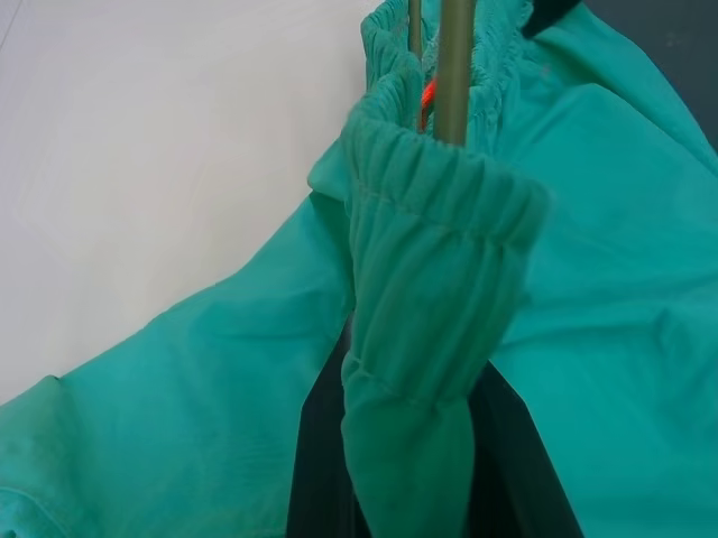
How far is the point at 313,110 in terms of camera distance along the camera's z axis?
242mm

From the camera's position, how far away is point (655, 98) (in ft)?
0.571

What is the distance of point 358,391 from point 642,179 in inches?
6.28

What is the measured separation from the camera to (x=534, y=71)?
188mm

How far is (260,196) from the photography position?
0.215 metres

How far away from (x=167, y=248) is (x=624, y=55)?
0.217 meters

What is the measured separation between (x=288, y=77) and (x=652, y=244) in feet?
0.682

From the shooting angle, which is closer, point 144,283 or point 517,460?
point 517,460

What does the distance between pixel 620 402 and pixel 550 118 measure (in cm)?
11.8

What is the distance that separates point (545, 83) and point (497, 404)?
17.2 cm

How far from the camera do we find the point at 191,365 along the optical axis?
13.6 centimetres

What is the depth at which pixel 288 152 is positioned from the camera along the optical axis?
0.228m

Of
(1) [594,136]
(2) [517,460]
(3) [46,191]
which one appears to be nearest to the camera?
(2) [517,460]

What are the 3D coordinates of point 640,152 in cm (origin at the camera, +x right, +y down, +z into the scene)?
(11.0, -4.6, 17.1)

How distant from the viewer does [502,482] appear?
0.057 m

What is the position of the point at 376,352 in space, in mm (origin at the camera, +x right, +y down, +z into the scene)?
(2, 11, 60)

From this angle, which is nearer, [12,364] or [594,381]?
[594,381]

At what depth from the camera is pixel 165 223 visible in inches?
8.40

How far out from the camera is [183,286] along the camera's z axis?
0.633 ft

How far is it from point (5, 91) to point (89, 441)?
282 mm

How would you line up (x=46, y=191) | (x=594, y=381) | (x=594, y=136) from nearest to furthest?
(x=594, y=381) < (x=594, y=136) < (x=46, y=191)

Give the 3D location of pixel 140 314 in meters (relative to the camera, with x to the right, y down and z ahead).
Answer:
(-0.094, 0.019, 0.188)

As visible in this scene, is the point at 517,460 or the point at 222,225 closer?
the point at 517,460
